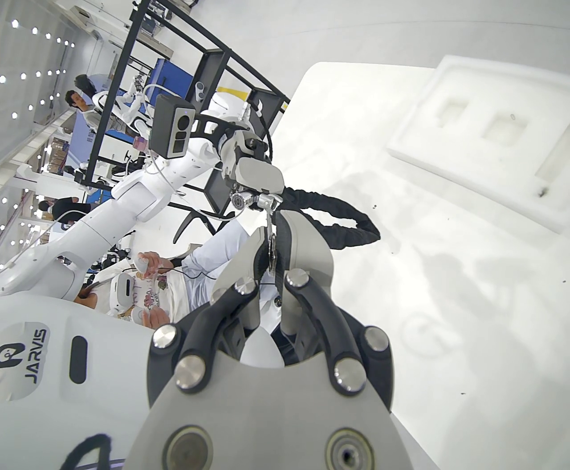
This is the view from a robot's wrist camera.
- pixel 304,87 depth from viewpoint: 68 cm
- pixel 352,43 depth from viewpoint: 133 cm
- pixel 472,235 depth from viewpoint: 34 cm
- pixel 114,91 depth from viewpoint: 74 cm
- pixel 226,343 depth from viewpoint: 7 cm
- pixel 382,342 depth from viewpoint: 7 cm
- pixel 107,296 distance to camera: 79 cm
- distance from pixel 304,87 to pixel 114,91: 69 cm
